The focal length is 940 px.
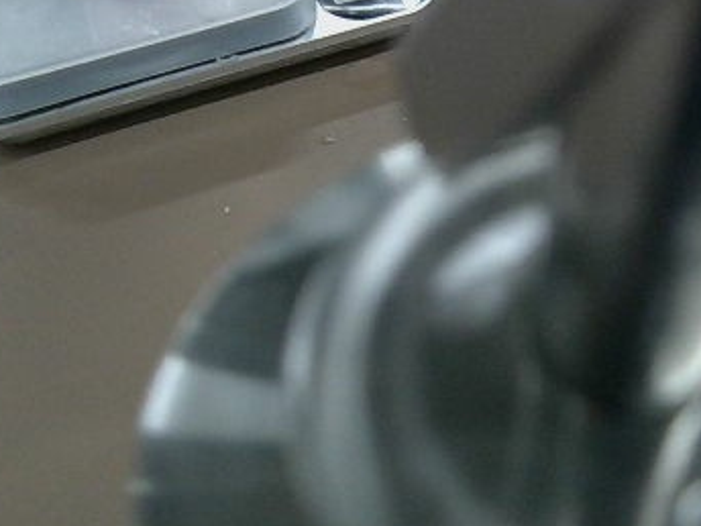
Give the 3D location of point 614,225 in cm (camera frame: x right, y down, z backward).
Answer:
(3.1, -0.4, -10.8)

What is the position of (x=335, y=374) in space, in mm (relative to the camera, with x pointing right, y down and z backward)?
(-2, 17, -144)

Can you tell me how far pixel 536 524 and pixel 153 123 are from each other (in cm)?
29.6

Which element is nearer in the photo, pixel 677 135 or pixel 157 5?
pixel 677 135

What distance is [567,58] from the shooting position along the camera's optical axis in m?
0.095

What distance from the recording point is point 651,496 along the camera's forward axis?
12.6 cm

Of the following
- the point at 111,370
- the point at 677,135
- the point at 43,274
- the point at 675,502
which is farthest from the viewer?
the point at 43,274

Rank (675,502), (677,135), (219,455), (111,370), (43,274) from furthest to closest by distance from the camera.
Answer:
(43,274)
(111,370)
(219,455)
(675,502)
(677,135)

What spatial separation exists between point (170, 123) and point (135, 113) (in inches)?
0.64

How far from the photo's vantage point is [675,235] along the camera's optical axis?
0.106 meters

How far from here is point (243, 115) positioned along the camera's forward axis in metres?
0.387

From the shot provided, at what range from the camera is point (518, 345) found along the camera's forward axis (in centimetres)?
13.7

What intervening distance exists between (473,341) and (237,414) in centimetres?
4.0

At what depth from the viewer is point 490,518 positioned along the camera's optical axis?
0.126 metres

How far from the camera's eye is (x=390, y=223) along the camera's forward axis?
0.529 ft

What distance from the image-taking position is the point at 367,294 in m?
0.152

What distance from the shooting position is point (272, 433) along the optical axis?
0.145 metres

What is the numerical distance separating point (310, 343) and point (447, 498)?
0.035 m

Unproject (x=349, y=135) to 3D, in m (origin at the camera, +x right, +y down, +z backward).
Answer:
(0.000, -0.051, -0.375)

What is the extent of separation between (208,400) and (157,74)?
0.785 ft

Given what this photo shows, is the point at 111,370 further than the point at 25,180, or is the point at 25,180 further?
the point at 25,180

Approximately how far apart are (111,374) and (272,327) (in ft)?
0.537

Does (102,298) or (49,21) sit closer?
(102,298)
